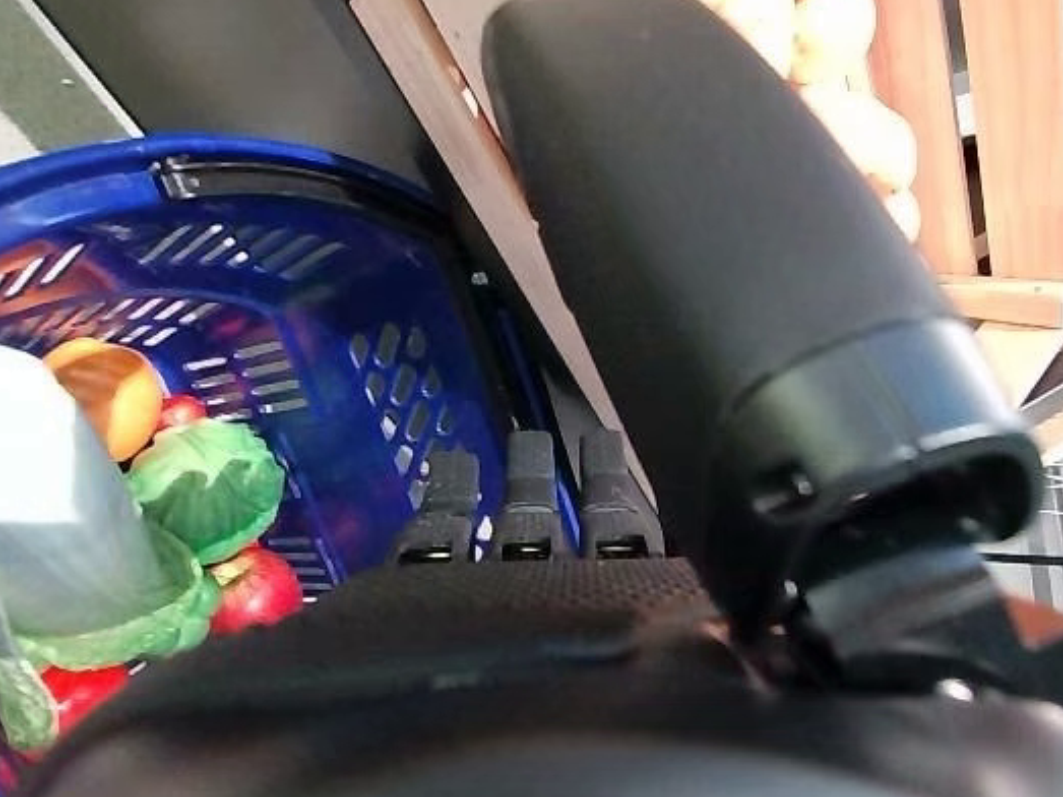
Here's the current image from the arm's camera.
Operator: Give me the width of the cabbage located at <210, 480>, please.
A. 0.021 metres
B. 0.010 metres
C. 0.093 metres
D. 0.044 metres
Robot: C. 0.093 metres
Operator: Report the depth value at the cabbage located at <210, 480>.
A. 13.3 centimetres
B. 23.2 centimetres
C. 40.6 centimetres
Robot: C. 40.6 centimetres
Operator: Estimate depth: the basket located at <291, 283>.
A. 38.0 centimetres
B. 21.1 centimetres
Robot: A. 38.0 centimetres
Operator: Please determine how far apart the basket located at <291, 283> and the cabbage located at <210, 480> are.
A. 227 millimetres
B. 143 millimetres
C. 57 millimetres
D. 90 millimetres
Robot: B. 143 millimetres
